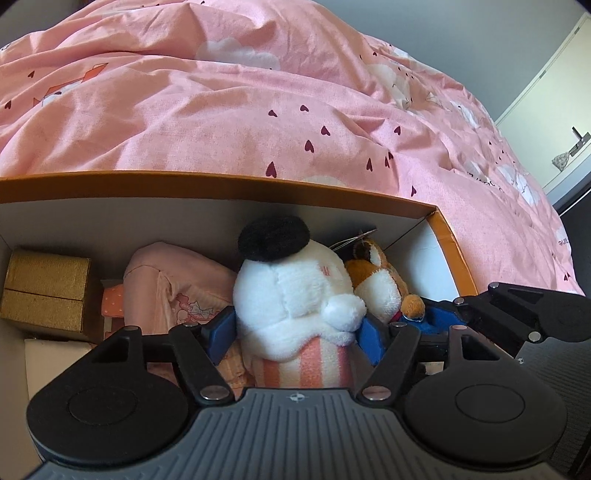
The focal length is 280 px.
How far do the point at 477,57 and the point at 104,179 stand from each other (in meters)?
2.371

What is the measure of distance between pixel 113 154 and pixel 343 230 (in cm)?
20.4

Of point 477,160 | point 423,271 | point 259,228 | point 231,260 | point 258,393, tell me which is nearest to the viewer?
point 258,393

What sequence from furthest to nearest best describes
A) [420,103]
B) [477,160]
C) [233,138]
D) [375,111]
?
[420,103] > [477,160] > [375,111] > [233,138]

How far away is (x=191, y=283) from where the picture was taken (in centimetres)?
13.7

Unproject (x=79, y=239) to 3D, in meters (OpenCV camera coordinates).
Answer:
(-0.113, -0.004, 0.112)

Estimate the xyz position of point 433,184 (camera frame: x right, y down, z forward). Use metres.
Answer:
(0.153, -0.069, 0.275)

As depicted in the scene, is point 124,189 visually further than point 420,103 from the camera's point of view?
No

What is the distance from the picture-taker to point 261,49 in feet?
1.170

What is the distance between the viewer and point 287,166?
0.801 ft

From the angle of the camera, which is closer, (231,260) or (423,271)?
(231,260)

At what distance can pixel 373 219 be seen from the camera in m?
0.175

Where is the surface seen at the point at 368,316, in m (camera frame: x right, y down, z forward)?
(0.034, 0.033, 0.124)

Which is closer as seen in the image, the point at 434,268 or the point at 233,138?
the point at 434,268

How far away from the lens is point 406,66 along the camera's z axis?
783 mm

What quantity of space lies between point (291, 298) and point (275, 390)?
0.063 m

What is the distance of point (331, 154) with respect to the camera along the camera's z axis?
0.264 meters

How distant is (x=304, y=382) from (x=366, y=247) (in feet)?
0.351

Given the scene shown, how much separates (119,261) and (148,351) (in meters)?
0.084

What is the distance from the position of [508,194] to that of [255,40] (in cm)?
65.3

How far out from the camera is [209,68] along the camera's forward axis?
1.094 ft

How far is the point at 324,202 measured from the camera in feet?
0.475

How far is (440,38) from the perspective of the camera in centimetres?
130.1
